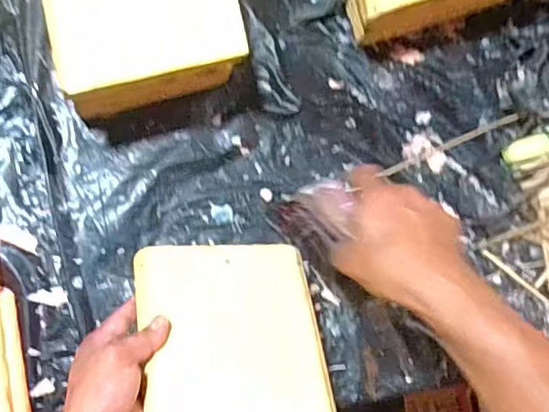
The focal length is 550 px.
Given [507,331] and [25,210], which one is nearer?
[507,331]

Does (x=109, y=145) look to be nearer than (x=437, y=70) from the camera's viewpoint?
Yes

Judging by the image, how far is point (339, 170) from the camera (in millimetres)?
614

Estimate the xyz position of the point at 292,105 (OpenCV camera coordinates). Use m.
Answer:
(0.012, -0.100, 0.609)

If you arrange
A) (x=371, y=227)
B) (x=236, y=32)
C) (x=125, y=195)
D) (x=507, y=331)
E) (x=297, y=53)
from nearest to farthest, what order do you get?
1. (x=507, y=331)
2. (x=371, y=227)
3. (x=236, y=32)
4. (x=125, y=195)
5. (x=297, y=53)

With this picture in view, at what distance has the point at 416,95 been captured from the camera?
641mm

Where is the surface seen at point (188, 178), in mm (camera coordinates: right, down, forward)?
(-92, -28, 579)

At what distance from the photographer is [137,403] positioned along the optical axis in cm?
41.6

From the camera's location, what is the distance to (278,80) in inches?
23.98

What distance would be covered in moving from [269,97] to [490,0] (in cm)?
22.3

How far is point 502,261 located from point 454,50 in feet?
0.74

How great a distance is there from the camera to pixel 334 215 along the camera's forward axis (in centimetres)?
50.9

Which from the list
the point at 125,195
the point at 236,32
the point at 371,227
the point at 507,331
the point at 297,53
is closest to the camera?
the point at 507,331

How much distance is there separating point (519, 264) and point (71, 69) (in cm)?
49.0

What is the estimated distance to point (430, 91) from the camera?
644 mm

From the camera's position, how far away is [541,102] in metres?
0.67

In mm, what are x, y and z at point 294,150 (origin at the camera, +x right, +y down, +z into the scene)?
(15, -55, 610)

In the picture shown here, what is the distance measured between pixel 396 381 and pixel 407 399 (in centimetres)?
42.5

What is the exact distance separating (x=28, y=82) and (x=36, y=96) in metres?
0.02

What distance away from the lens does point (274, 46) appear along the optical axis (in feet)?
2.01

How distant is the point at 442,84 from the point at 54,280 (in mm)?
452

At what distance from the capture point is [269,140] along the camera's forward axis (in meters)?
0.60
